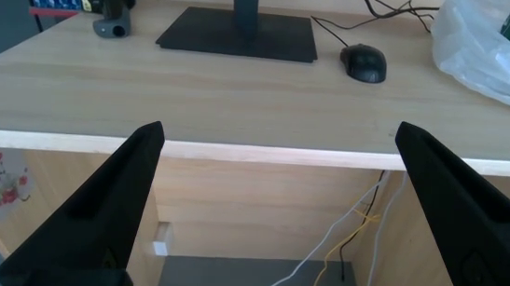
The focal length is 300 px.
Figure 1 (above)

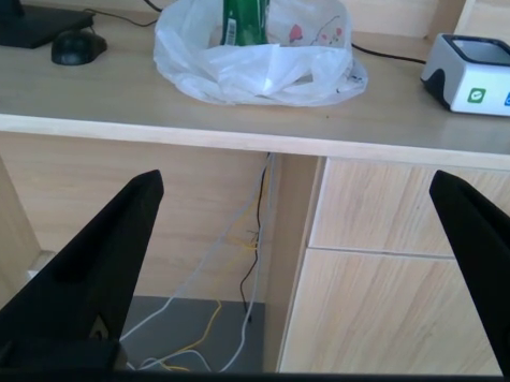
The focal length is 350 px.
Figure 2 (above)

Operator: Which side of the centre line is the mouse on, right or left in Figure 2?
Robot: left
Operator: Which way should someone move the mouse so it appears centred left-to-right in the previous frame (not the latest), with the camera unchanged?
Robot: left
